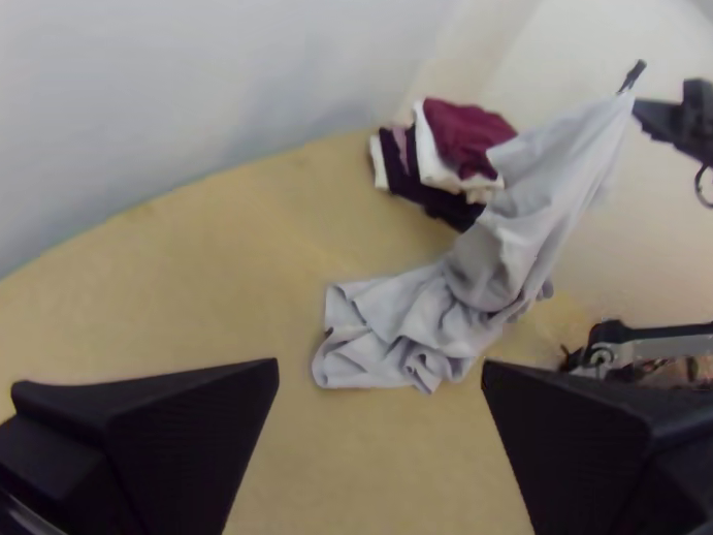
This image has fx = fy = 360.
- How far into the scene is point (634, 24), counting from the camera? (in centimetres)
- roughly 66 cm
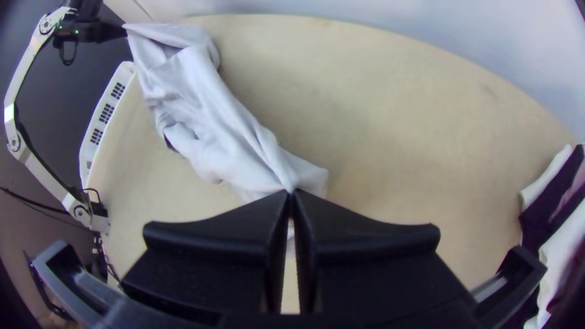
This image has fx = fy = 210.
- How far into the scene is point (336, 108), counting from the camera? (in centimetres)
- roughly 27 cm
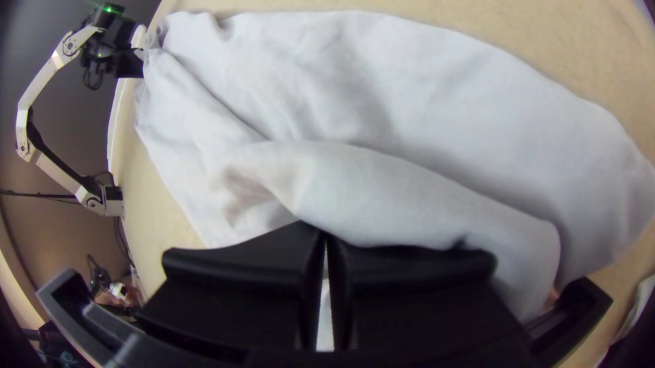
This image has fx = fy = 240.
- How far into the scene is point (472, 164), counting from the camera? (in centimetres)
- roughly 8 cm
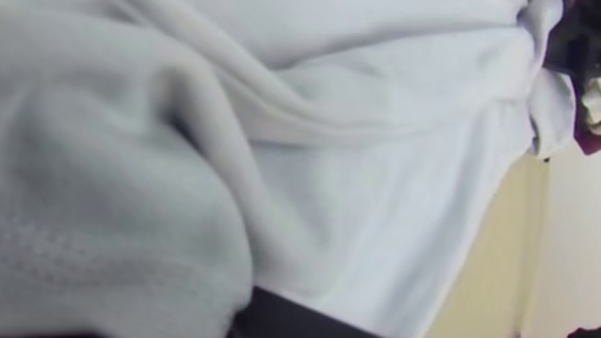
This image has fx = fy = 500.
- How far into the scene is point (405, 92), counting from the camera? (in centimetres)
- roughly 18 cm
